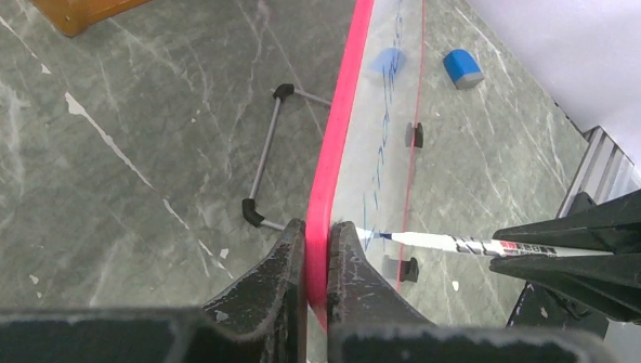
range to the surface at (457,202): 0.533 metres
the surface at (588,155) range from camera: 0.718 metres
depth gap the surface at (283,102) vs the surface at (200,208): 0.083 metres
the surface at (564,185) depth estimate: 0.657 metres
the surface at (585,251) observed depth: 0.239 metres
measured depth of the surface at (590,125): 0.783 metres
